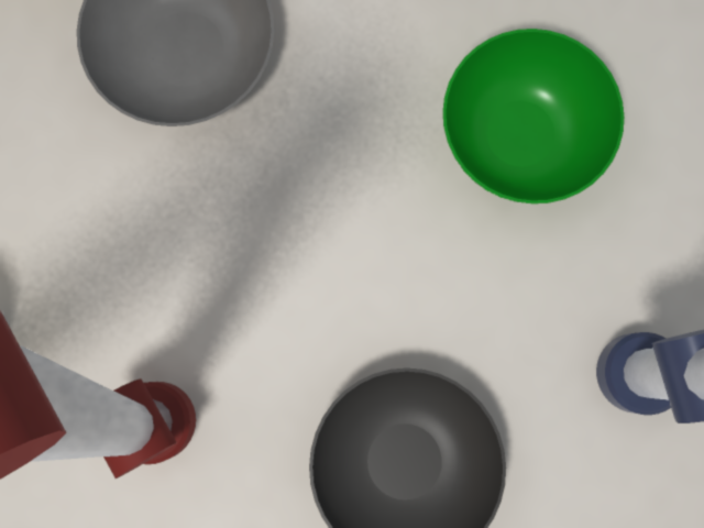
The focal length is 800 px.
**Which has more distance from the camera: the surface at 107,458 or the bowl at 174,55?**
the bowl at 174,55

**What's the depth to the surface at 0,484?**
approximately 74.0 centimeters

**What's the depth to the surface at 681,320?**
approximately 75.5 centimeters

**In the actual world, the surface at 681,320 is how far from the bowl at 174,55?**
approximately 55.0 centimeters

**Please tell me the depth of the surface at 521,405 as seen from the camera.**
approximately 74.6 centimeters

**What is the distance between the surface at 521,405 and the surface at 446,508, measured point to point?**
approximately 11.8 centimeters

